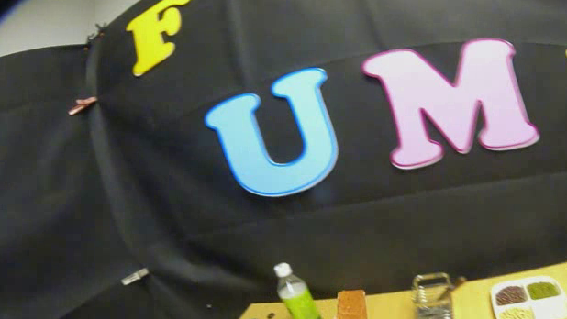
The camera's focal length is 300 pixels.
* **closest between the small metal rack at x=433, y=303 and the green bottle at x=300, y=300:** The small metal rack.
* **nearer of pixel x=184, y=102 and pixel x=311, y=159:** Pixel x=311, y=159.
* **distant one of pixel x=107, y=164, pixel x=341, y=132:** Pixel x=107, y=164.
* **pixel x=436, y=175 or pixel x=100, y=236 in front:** Pixel x=436, y=175.
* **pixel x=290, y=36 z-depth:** 26.7 inches.
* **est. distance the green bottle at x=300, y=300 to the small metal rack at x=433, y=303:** 10.5 inches.
